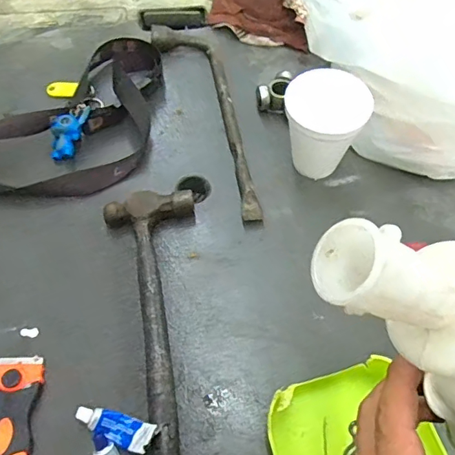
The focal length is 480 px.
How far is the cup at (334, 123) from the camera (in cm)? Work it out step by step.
Edges: (323, 68), (323, 178)
True size across the view ~ 11.1 cm
Size in pixels = 178 - 68 = 110 px
Distance = focal length * true size / size in pixels = 480 * 11.1 / 110 = 48.4 cm
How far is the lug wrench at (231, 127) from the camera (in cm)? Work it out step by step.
Edges: (163, 26), (263, 221)
True size across the view ~ 24.8 cm
Size in pixels = sqrt((263 - 163)**2 + (221 - 26)**2) = 219 px
Distance = focal length * true size / size in pixels = 480 * 24.8 / 219 = 54.4 cm
